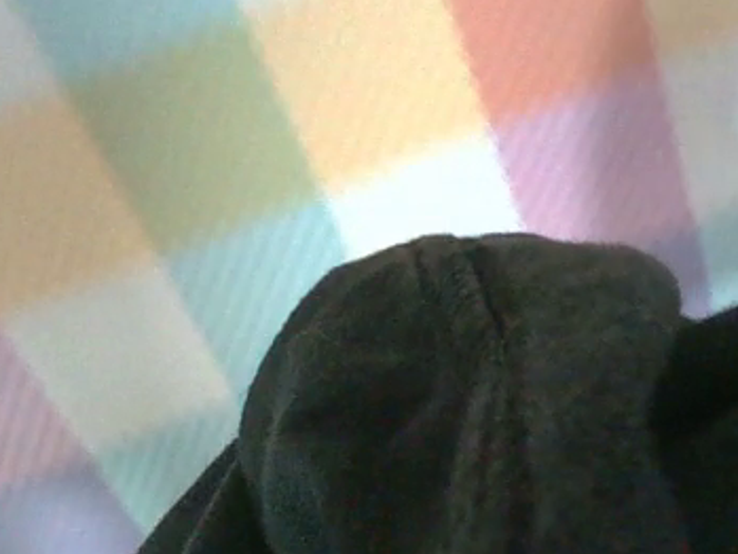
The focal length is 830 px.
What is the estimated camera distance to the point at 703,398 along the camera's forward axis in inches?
2.82

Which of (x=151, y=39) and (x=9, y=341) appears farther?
(x=9, y=341)

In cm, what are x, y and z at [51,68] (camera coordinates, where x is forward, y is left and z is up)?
(39.2, 13.9, 9.1)

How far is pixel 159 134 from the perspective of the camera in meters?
0.41

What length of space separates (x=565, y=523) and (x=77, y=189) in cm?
38.9

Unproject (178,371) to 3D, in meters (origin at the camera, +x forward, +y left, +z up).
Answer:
(0.450, 0.099, -0.050)

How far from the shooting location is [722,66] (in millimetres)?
405

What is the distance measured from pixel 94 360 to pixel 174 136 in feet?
0.42

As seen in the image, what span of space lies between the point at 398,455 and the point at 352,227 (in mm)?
350

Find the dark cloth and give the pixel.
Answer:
[646, 527]

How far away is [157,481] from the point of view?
0.47 m

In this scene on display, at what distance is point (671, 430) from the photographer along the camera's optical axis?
70 mm

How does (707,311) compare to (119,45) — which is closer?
(119,45)

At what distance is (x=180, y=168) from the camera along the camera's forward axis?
1.348 ft

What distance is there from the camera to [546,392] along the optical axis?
7.0 centimetres

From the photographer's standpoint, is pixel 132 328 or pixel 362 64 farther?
pixel 132 328

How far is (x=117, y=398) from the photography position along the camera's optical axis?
45.4 cm

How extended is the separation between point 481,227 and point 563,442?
369 mm
